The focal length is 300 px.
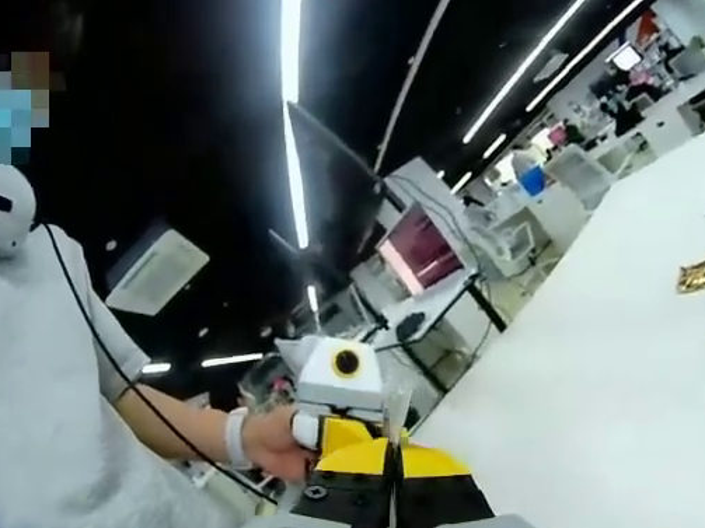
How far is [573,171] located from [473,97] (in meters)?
3.266

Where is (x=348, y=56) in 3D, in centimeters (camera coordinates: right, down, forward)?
(-9.8, -190.3, 222.1)

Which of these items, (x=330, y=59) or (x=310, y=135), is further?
(x=330, y=59)

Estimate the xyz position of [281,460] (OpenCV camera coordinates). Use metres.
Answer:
(-0.078, 0.192, 0.244)

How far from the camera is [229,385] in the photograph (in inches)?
191.07

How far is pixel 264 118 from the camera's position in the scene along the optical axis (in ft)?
7.338

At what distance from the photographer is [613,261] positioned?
406 millimetres

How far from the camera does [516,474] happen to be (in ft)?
0.693

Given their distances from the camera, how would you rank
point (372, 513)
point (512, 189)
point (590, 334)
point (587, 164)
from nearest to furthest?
point (372, 513)
point (590, 334)
point (587, 164)
point (512, 189)

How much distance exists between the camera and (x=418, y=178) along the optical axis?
15.970 feet

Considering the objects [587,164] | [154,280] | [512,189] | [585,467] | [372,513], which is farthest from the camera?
[512,189]

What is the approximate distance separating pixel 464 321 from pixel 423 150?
3841mm

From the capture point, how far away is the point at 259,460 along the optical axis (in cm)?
25.0

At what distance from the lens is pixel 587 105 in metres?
3.301

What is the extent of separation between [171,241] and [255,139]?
113.9 cm

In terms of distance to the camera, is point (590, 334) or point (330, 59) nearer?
point (590, 334)

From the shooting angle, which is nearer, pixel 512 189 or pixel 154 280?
pixel 154 280

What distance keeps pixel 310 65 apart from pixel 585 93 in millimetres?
4523

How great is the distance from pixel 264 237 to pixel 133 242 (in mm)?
1806

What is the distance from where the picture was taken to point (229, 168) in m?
2.473

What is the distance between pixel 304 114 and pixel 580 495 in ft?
2.645

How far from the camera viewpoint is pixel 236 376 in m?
4.938

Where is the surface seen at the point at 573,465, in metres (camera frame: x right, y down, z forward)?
(0.196, 0.175, 0.162)
